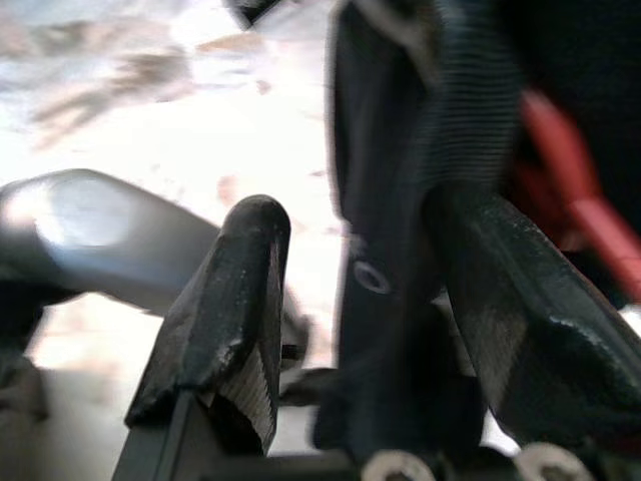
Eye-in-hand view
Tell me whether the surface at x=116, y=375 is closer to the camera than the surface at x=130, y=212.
Nope
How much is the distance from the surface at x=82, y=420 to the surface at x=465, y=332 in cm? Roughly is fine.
Best guess: 101 cm.
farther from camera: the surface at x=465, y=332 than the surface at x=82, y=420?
Nope
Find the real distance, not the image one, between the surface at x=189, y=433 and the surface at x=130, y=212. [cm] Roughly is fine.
~25 cm
